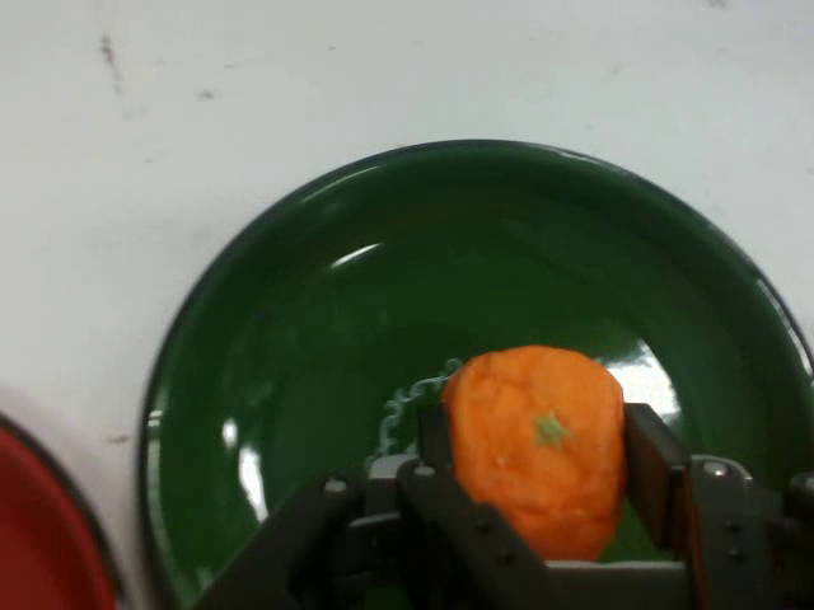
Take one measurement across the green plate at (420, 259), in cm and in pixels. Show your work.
Physical size ~ 21.2 cm
Edge pixels: (145, 408), (766, 281)
Apparent size = sqrt((766 - 145)**2 + (408 - 281)**2) = 634 px
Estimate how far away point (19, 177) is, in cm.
34.2
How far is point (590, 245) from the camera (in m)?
0.293
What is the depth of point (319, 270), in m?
0.297
